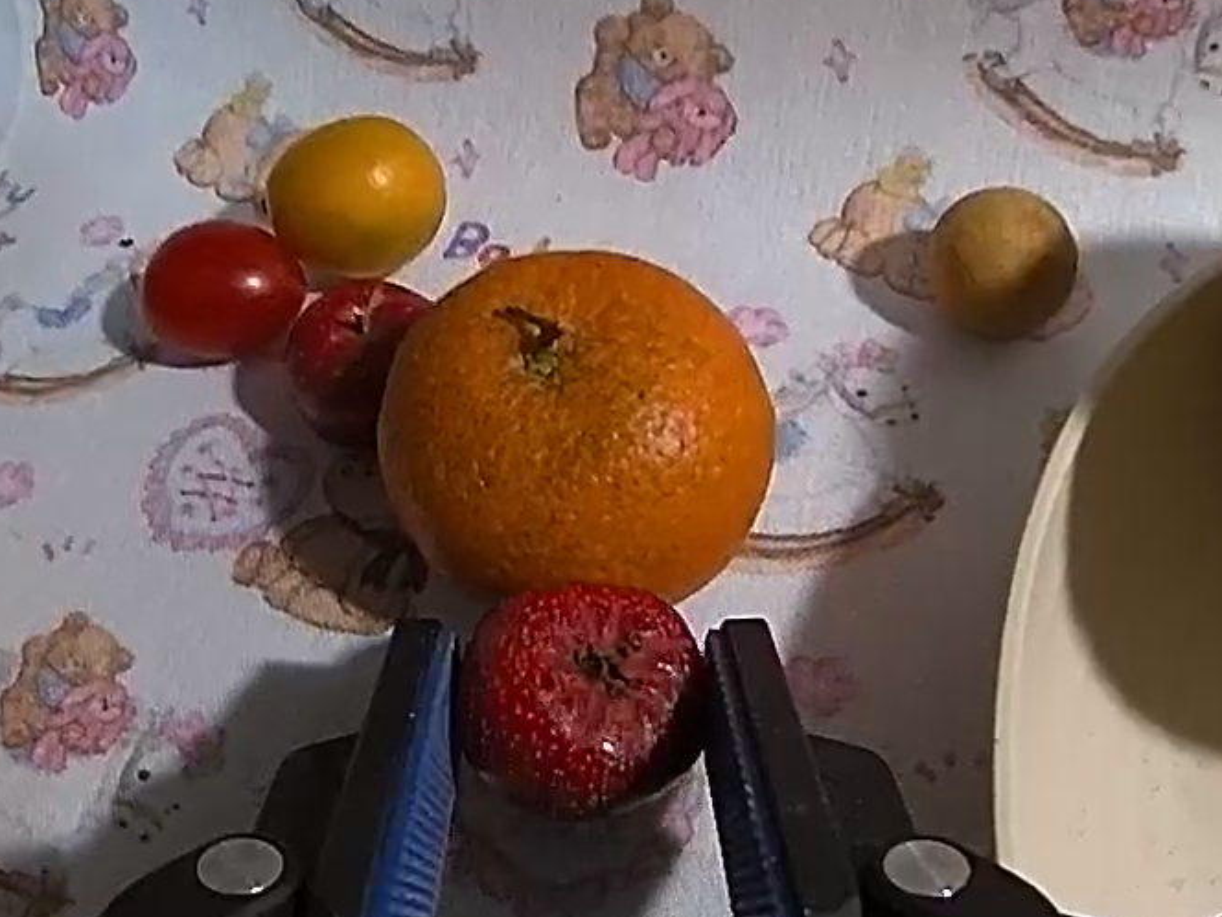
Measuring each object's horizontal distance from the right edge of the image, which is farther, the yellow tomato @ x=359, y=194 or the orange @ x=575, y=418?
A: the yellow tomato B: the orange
A
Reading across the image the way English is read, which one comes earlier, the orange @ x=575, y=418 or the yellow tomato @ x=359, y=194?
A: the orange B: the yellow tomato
B
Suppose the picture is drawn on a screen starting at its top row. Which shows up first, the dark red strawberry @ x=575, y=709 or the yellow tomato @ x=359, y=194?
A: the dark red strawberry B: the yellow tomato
B
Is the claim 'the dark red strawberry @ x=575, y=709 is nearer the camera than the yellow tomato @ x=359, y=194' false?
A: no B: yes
A
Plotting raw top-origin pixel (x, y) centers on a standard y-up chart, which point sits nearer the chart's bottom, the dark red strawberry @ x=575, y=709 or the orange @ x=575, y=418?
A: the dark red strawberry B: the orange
B
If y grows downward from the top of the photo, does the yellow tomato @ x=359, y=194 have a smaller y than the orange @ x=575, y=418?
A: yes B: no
A
